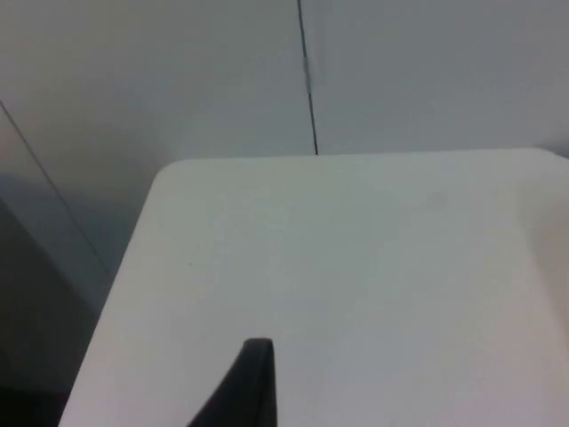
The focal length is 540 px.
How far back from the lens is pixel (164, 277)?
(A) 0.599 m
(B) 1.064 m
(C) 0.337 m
A
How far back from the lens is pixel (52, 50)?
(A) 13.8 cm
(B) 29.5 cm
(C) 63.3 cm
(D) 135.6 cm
C
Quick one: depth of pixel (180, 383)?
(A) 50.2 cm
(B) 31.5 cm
A
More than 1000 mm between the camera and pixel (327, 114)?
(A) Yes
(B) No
B
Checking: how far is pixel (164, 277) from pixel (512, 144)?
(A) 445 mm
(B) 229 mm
A
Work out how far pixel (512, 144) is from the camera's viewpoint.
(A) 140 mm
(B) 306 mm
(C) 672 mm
C
